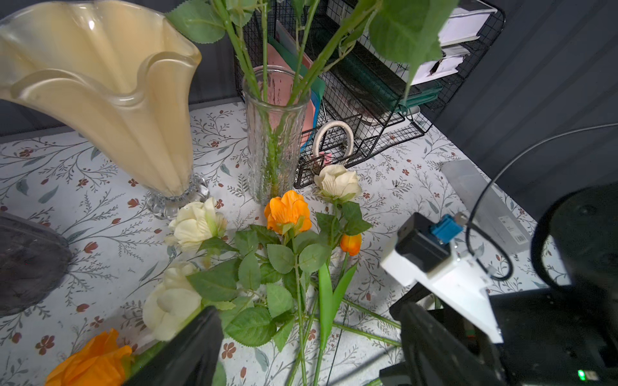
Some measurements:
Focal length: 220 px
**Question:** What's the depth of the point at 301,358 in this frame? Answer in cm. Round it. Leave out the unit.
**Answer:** 26

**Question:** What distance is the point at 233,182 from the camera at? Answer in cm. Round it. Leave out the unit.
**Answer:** 39

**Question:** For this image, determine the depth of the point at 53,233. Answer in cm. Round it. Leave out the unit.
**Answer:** 26

